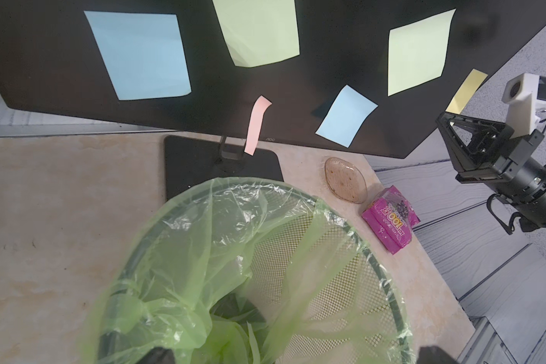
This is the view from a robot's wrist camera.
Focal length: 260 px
Q: Measure the width of the blue sticky note at x=139, y=40 from the image. Reply in plain English.
A: Roughly 76 millimetres.
Q: The blue sticky note at x=139, y=40 — depth? Reply in plain English.
A: It's roughly 243 millimetres from the lens.
